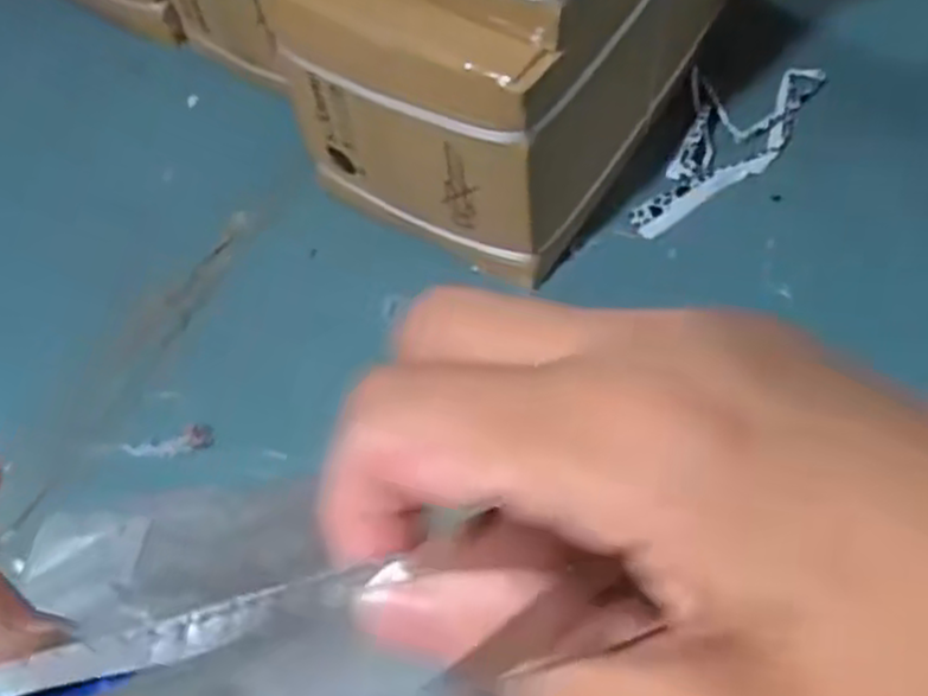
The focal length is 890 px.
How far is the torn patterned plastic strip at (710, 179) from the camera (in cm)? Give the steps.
Edge pixels: (632, 230), (825, 74)
Real size ≈ 27.9 cm
Size in pixels = √((825 - 632)² + (230 - 74)²) = 248 px
Distance from the camera = focal length × real size / size in pixels = 890 × 27.9 / 248 = 100.1 cm
